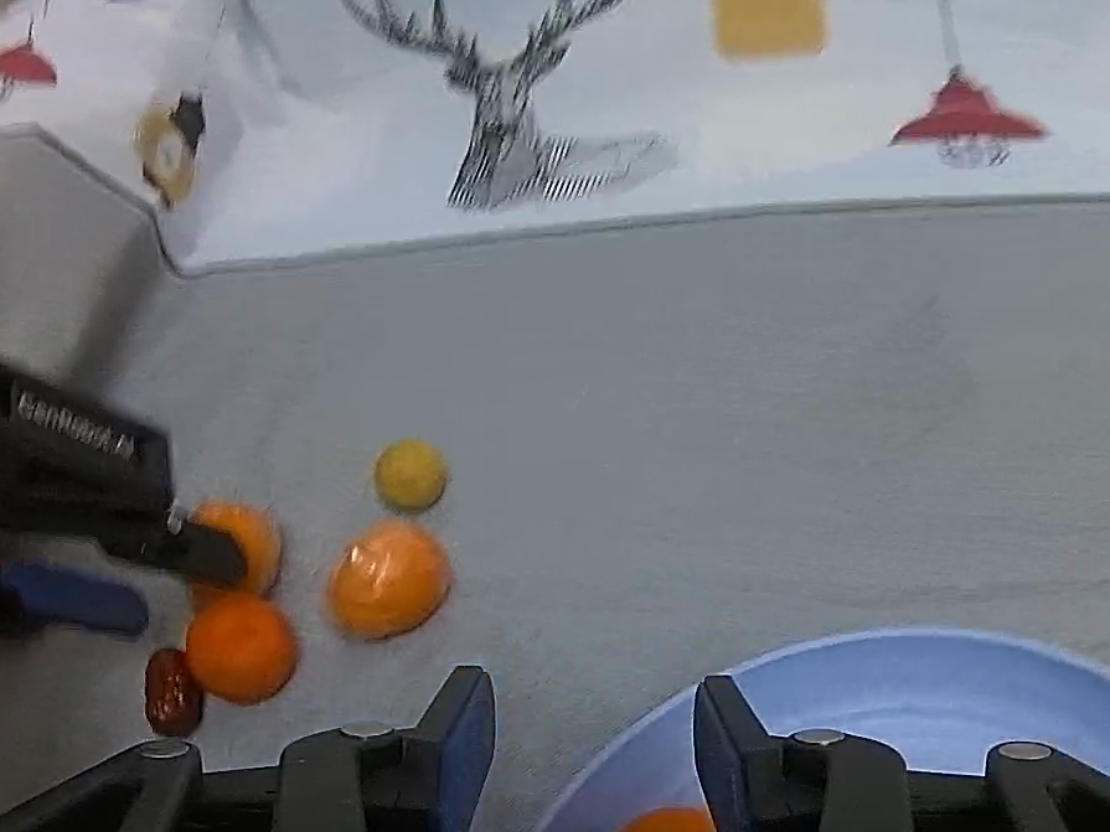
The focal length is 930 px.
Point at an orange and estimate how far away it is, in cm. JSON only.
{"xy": [392, 577], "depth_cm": 29.3}
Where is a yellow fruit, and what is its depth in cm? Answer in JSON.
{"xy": [413, 476], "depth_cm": 33.5}
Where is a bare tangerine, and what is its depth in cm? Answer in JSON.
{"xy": [241, 650], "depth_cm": 28.7}
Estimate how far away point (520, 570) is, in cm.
31.4
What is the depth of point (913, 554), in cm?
28.0
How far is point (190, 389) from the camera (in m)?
0.431
